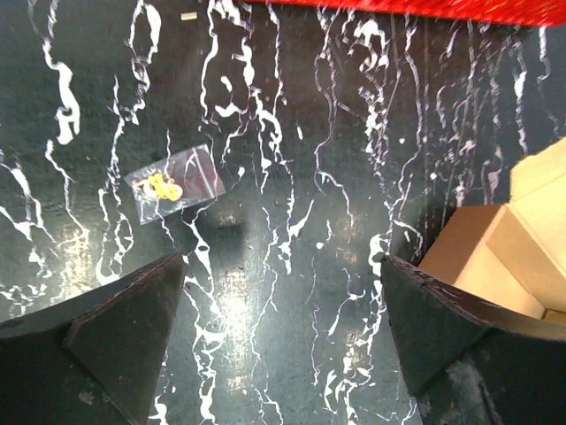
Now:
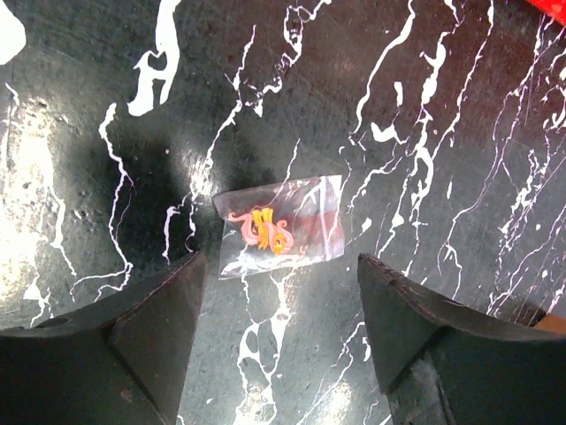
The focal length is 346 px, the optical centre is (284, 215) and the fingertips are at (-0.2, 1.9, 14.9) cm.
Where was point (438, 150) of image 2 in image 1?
[276, 109]
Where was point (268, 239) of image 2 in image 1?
[164, 192]
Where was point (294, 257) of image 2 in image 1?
[187, 200]
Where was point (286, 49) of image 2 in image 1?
[139, 83]
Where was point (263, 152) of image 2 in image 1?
[147, 144]
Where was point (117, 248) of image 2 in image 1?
[75, 221]
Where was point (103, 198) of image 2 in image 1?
[59, 194]
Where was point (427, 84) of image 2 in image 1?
[246, 72]
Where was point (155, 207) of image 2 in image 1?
[91, 192]
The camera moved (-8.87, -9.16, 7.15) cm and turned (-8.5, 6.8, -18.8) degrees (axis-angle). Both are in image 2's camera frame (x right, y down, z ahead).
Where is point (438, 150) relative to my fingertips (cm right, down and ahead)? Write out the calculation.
Match in image 1: (276, 109)
Lens distortion: small
With the camera's turn undone = (276, 109) rotated by (8.5, -6.8, 18.8) degrees = (279, 46)
Disparity in x = 279 - 438 = -159 px
Pixels from centre = 279 - 284 = -5 px
Depth = (focal length * move right - pixels from centre * move ahead) / disparity = (346 * (-8.87) - (-5) * 7.15) / (-159) = (-3069.02 - (-35.75)) / (-159) = -3033.27 / (-159) = 19.1 cm
Right of the camera = (x - centre x) * depth / focal length = (438 - 284) * 19.1 / 346 = 8.5 cm
Down from the camera = (y - centre y) * depth / focal length = (150 - 215) * 19.1 / 346 = -3.6 cm
From the fingertips = (right, down, depth) - fingertips = (8.5, -3.6, 19.1) - (-0.2, 1.9, 14.9) = (8.7, -5.5, 4.2) cm
Would closing now pinch that exact spot? no
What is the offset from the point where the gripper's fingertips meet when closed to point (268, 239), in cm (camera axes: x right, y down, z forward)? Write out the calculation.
Match in image 1: (164, 192)
Lens distortion: small
With the camera's turn undone = (164, 192) rotated by (8.5, -6.8, 18.8) degrees = (136, 90)
Disparity in y = 90 - 239 = -149 px
Pixels from centre = 90 - 215 = -125 px
Depth = (focal length * move down - pixels from centre * move ahead) / disparity = (346 * (-9.16) - (-125) * 7.15) / (-149) = (-3169.36 - (-893.75)) / (-149) = -2275.61 / (-149) = 15.3 cm
Right of the camera = (x - centre x) * depth / focal length = (268 - 284) * 15.3 / 346 = -0.7 cm
Down from the camera = (y - centre y) * depth / focal length = (239 - 215) * 15.3 / 346 = 1.1 cm
From the fingertips = (right, down, depth) - fingertips = (-0.7, 1.1, 15.3) - (-0.2, 1.9, 14.9) = (-0.5, -0.8, 0.4) cm
Would closing now pinch that exact spot? maybe
